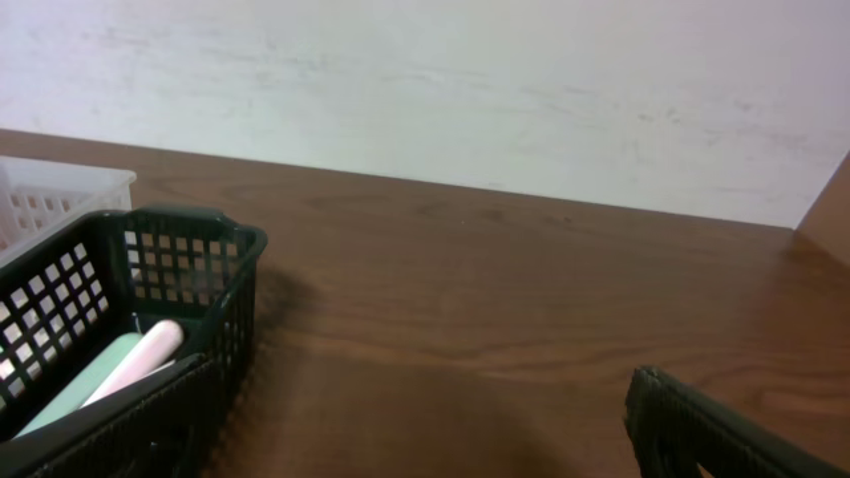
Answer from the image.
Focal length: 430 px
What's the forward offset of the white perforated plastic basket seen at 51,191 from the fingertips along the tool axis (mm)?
250 millimeters
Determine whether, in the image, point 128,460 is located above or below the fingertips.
below
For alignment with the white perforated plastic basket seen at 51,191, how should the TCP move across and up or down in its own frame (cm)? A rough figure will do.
30 centimeters to the left, 4 centimeters down
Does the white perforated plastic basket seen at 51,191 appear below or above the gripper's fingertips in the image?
above
